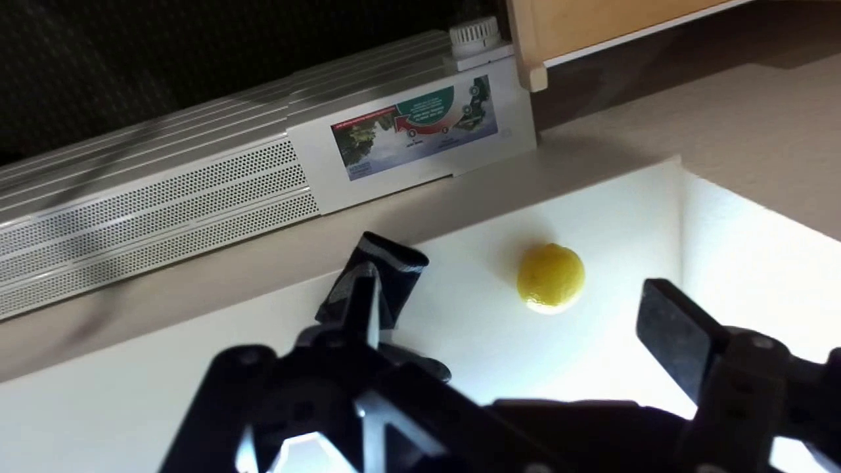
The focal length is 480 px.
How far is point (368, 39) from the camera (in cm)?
106.1
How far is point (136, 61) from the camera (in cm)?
103.1
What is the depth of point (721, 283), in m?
0.519
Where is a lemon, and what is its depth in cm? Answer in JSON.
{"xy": [551, 277], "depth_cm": 46.9}
